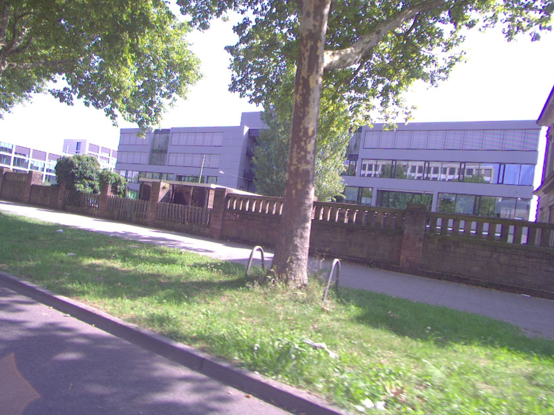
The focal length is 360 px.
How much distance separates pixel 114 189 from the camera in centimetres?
2306

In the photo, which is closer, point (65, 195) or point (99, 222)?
point (99, 222)

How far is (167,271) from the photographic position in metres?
7.31

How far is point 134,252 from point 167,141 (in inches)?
2492

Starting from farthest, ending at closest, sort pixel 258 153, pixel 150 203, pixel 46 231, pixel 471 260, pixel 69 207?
pixel 258 153 → pixel 69 207 → pixel 150 203 → pixel 471 260 → pixel 46 231

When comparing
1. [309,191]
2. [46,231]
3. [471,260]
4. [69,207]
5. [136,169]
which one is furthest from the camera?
[136,169]

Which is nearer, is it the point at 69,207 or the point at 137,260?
the point at 137,260

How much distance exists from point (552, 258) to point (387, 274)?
5054 millimetres

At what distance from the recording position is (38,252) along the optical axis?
7.50m

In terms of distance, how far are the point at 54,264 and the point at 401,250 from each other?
459 inches

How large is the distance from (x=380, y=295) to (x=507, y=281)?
6872mm

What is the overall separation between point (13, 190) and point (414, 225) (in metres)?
30.5

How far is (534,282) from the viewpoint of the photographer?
39.5 feet

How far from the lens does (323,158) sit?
32811mm

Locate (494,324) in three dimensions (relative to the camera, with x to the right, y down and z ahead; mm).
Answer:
(4023, 2087, 6754)

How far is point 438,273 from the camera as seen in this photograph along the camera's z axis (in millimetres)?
13252

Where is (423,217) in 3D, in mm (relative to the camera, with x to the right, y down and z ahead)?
(5459, 379, 13672)

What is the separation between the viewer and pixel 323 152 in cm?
3008

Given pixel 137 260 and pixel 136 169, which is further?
pixel 136 169

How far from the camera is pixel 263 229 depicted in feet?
55.8

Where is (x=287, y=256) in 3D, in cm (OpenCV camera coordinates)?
(19, 88, 660)

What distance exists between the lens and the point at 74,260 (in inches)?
288

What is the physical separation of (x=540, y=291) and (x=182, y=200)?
17.2 meters
